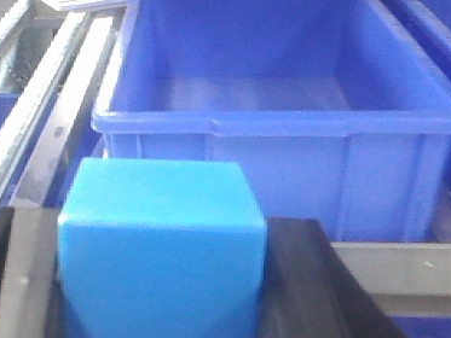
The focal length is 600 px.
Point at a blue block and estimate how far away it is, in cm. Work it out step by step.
Location: (162, 227)
Edge pixels: (59, 277), (261, 283)
Size in the image = sqrt((261 - 59)**2 + (283 - 277)**2) = 202 px
Real size ~ 3.3 cm
Depth = focal length * real size / size in the image = 600 * 3.3 / 202 = 9.8 cm
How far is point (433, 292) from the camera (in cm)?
61.7
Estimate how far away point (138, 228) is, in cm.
9.3
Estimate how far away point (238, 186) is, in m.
0.107
